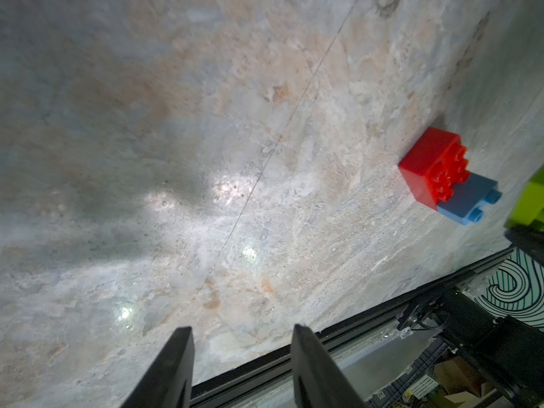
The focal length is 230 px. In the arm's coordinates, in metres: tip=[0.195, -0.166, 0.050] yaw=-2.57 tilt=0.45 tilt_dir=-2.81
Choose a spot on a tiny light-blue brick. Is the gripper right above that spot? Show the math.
Tiny light-blue brick: pixel (477, 193)
Where the gripper would land: (207, 260)
Error right in the picture: about 0.191 m
Error up in the picture: about 0.013 m
Picture right, in the arm's axes = (cos(yaw), sin(yaw)) = (cos(-2.57), sin(-2.57)) = (-0.841, -0.541)
Picture up, in the arm's axes = (-sin(yaw), cos(yaw)) = (0.541, -0.841)
Move = error right * picture right + error up * picture up = 0.191 * (-0.841, -0.541) + 0.013 * (0.541, -0.841) = (-0.154, -0.114) m
Goal = tip + move = (0.195, -0.166) + (-0.154, -0.114) = (0.041, -0.280) m
Length of the move = sqrt((-0.154)^2 + (-0.114)^2) = 0.192 m
Lined up (within 0.02 m)? 0.192 >= 0.02, so no
